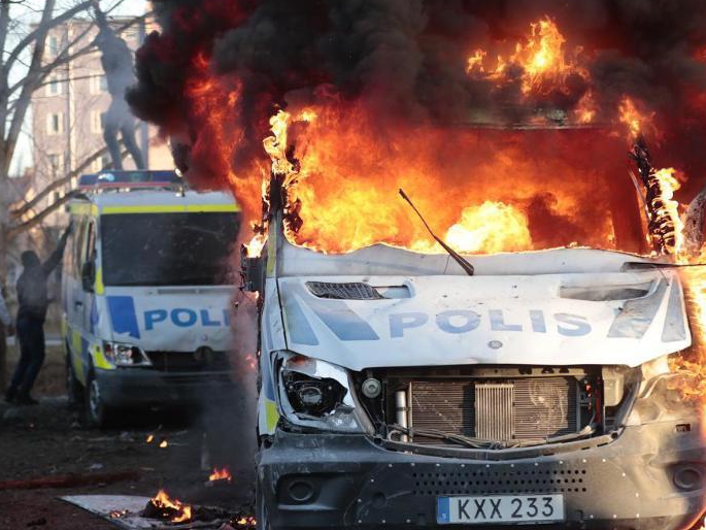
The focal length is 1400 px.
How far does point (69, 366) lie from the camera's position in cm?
1723

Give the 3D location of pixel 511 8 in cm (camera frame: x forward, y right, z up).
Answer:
(941, 107, 173)

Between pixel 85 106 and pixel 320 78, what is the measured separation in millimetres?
26051

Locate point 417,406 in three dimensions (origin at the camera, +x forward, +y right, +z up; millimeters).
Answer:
(6433, 299, -653)

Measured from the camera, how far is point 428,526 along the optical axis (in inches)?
244

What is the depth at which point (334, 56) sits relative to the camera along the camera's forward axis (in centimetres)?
902

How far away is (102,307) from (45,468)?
221cm

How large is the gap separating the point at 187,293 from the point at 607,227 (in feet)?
24.2

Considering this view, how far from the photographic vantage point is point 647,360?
6.41 metres

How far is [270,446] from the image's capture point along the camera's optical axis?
21.5ft

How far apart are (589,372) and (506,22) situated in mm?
3719

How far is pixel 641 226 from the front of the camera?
7.85 m

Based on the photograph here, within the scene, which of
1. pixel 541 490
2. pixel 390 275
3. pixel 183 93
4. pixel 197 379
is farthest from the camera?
pixel 197 379

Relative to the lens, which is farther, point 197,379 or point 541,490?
point 197,379

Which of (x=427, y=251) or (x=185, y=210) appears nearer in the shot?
(x=427, y=251)

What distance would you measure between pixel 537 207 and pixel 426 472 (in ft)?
7.48

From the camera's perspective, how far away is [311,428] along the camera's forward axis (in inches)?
253

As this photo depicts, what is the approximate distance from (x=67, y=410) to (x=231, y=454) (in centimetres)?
577

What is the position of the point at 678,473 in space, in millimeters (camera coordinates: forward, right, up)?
(6359, 1494, -958)

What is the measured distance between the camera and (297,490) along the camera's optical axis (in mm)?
6365

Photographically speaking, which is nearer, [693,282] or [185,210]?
[693,282]

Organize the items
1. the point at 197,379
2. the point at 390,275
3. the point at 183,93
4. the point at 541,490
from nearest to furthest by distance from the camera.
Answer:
the point at 541,490, the point at 390,275, the point at 183,93, the point at 197,379

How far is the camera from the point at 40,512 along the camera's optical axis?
10024 millimetres
